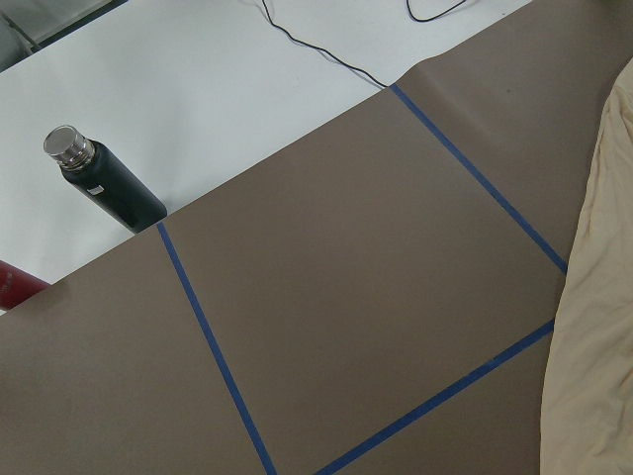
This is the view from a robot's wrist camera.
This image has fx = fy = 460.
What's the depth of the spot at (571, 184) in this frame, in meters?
0.574 meters

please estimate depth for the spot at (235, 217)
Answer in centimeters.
64.5 centimeters

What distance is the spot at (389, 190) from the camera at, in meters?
0.618 meters

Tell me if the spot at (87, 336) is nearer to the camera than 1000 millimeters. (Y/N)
Y

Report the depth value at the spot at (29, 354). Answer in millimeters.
614 millimeters

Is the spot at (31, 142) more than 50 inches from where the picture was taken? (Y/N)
N

